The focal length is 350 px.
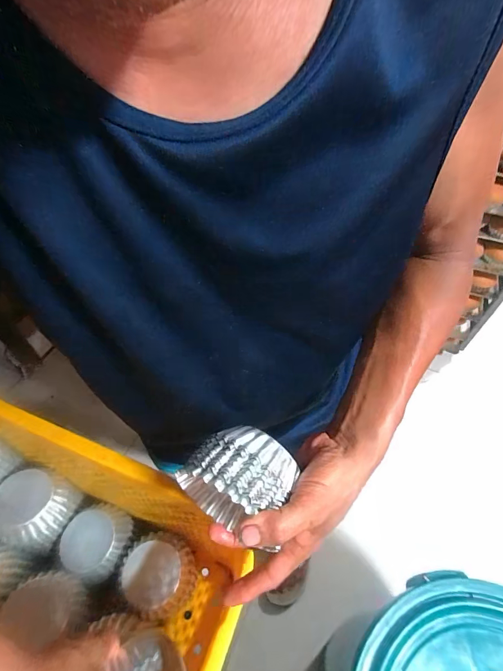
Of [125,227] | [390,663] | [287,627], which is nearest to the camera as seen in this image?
[125,227]

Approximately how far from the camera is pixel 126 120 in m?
0.156

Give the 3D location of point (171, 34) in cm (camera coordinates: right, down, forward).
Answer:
(-3.3, -12.5, 14.4)

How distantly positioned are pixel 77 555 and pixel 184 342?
0.412 metres

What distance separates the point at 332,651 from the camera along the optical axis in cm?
86.5

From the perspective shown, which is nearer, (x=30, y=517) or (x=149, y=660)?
(x=149, y=660)

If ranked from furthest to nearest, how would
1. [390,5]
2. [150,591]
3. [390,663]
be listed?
[390,663] → [150,591] → [390,5]

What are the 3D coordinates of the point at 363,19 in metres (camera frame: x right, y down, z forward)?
(0.047, -0.132, 0.145)

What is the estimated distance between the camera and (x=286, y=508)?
251 millimetres

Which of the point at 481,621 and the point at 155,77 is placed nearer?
the point at 155,77

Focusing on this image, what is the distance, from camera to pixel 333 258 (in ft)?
0.782

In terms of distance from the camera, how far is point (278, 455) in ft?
0.942

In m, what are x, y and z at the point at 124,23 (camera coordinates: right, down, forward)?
(-0.051, -0.125, 0.139)

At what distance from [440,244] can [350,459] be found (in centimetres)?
19.9

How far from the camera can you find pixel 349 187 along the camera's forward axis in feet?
0.650

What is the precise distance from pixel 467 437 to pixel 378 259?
1.778 meters

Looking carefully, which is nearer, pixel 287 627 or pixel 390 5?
pixel 390 5

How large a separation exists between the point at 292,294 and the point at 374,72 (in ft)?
0.451

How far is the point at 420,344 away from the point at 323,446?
0.128 meters

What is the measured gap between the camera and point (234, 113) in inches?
6.52

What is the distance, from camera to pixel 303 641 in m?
0.900

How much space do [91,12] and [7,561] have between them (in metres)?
0.645

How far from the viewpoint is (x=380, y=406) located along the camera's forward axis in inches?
12.02
